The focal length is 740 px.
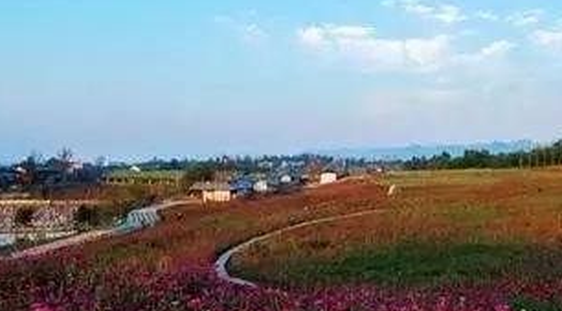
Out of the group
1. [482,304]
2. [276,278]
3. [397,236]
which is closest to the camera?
[482,304]

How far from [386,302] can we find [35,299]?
422 cm

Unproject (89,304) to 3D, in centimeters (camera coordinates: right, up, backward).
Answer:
(-205, -161, -839)

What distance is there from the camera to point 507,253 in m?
21.3

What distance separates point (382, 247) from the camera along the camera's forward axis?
24498 mm

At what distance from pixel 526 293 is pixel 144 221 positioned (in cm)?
4018

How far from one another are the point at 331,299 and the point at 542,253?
13.3m

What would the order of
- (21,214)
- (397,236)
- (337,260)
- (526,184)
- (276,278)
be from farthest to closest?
(21,214), (526,184), (397,236), (337,260), (276,278)

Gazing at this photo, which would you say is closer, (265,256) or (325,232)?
(265,256)

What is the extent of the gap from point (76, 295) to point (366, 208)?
109 ft

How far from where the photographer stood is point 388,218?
33.5 meters

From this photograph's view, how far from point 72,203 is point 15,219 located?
12157 millimetres

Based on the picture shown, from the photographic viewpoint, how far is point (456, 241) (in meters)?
25.0

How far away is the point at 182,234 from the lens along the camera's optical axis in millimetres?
33476

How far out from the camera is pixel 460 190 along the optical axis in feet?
175

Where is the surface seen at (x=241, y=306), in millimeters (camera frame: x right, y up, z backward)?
(-427, -1711, -8594)

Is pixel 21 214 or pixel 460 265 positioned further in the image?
pixel 21 214

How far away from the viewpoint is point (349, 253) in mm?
23657

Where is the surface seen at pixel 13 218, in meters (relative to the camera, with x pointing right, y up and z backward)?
(-23.21, -5.42, -68.62)

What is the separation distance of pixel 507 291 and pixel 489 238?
47.0ft

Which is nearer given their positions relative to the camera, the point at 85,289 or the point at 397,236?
the point at 85,289

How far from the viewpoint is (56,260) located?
14.8 metres

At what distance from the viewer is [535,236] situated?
82.7ft
